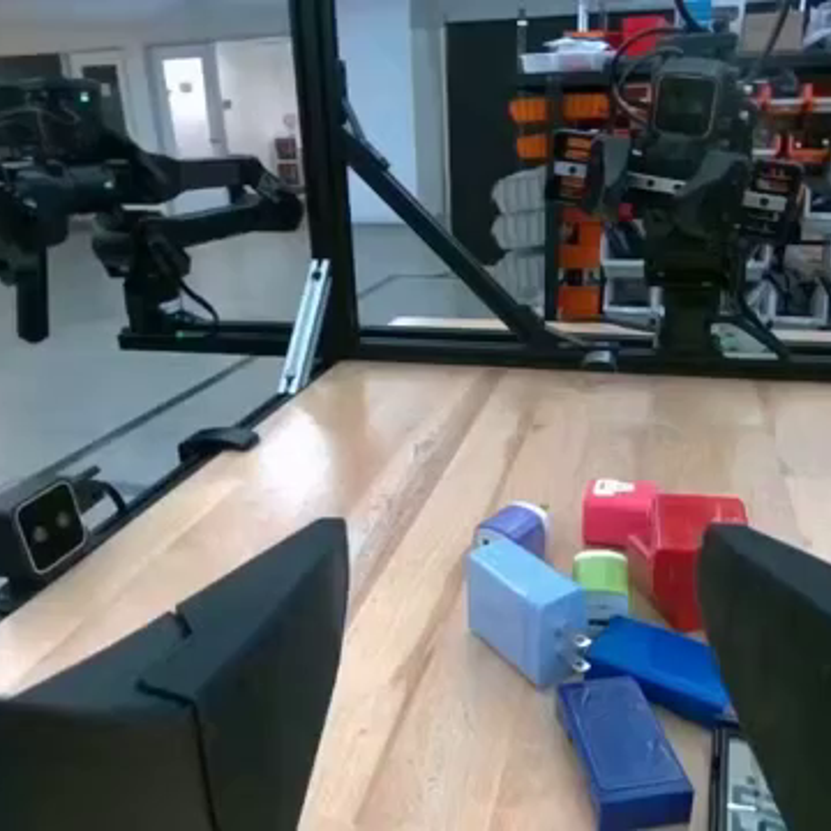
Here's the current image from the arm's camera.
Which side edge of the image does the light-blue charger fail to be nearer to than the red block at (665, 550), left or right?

Right

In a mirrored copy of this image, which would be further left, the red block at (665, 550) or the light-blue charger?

The red block

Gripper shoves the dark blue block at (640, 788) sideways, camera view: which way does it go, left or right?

Right

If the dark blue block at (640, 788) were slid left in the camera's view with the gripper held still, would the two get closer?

Yes

